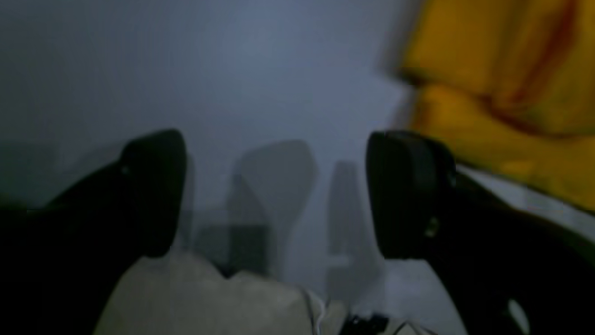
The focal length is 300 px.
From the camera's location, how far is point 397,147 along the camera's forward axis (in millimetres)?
83

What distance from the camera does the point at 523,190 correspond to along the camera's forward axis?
173mm

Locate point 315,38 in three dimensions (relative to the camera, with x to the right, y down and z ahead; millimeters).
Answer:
(9, -61, 144)

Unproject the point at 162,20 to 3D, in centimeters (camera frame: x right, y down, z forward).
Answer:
(-6.2, -6.7, 13.5)

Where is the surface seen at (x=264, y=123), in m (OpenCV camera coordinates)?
(-0.016, -0.021, 0.146)

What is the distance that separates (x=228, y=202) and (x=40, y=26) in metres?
0.116

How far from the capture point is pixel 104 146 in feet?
0.454

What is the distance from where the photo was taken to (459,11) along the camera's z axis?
0.140 meters

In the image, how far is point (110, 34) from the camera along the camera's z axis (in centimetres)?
13.3

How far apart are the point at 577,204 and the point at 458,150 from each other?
8.7cm

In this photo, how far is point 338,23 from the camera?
0.144 meters

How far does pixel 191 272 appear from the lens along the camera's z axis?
0.493ft

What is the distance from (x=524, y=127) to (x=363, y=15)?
0.317ft

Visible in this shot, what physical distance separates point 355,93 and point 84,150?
0.431 ft

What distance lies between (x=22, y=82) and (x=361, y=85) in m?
0.157

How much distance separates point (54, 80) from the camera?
0.434 ft

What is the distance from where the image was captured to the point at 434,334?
0.559ft

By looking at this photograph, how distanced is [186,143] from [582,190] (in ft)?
0.697
